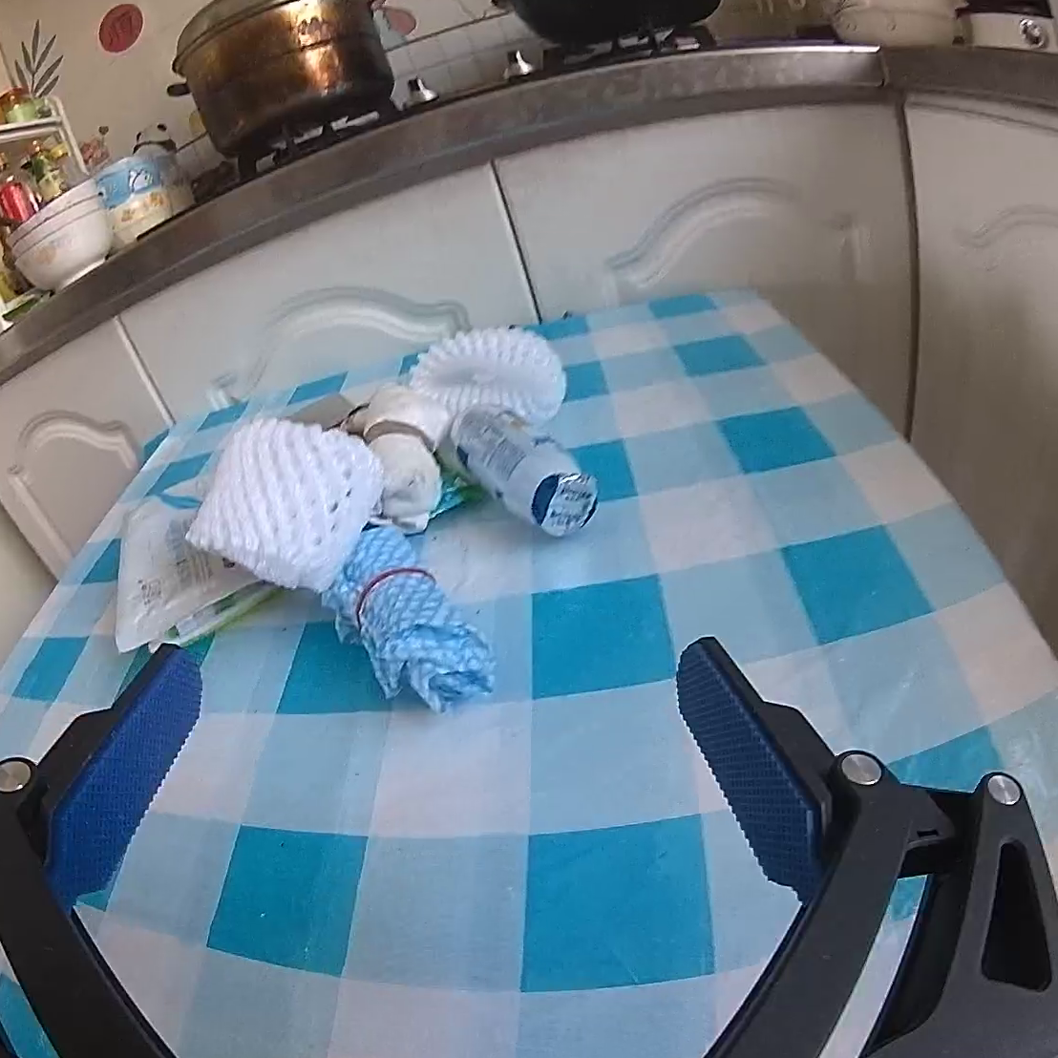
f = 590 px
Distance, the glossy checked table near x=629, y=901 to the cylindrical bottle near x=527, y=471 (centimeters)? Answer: 18.7
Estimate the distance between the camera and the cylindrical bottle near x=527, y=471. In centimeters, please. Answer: 27.0
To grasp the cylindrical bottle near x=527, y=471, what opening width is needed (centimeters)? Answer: 3.8
